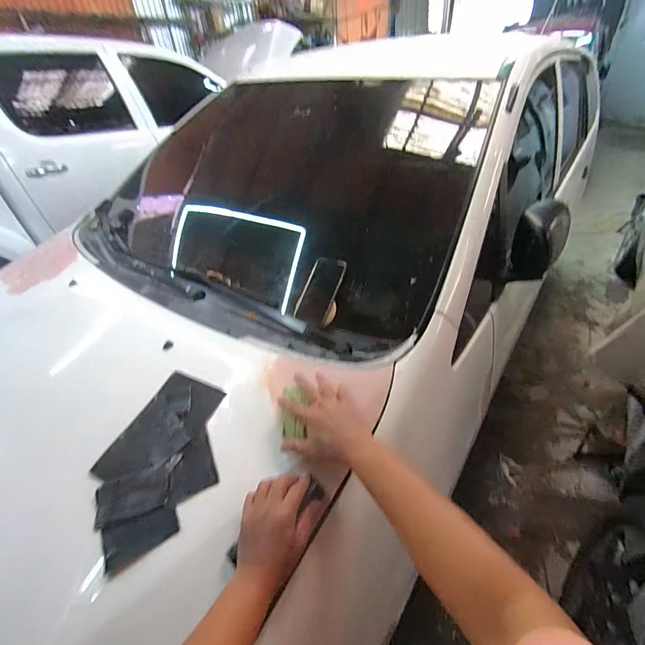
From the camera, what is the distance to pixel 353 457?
486 mm

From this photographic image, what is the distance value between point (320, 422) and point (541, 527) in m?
1.682

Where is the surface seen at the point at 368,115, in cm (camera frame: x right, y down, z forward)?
(31.4, -139.7, 229.1)

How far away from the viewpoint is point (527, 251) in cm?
88.9

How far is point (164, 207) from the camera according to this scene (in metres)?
2.518

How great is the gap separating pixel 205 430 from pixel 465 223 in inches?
28.50

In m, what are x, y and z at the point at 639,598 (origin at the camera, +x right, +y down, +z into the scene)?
(0.824, 0.718, 0.882)

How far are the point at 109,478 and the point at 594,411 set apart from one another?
2380 mm

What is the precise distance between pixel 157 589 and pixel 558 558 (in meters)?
1.634

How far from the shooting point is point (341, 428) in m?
0.509

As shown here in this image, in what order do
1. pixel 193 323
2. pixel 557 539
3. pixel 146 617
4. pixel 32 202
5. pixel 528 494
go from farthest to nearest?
pixel 32 202
pixel 528 494
pixel 557 539
pixel 193 323
pixel 146 617

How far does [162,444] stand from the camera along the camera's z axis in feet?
1.998

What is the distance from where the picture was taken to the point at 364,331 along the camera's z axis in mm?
766

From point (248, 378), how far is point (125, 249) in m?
0.842

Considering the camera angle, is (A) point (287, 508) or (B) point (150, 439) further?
(B) point (150, 439)

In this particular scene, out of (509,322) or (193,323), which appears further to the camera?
(509,322)

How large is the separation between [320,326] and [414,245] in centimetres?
29.7

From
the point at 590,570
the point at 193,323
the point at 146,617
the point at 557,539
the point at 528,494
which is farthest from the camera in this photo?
the point at 528,494

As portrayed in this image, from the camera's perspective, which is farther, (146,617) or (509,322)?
(509,322)

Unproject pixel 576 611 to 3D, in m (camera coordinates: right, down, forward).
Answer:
(0.836, 0.952, 1.118)

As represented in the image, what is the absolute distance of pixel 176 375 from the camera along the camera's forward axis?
706mm

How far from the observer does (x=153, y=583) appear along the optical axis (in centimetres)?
49.0

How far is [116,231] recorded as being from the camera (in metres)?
1.263
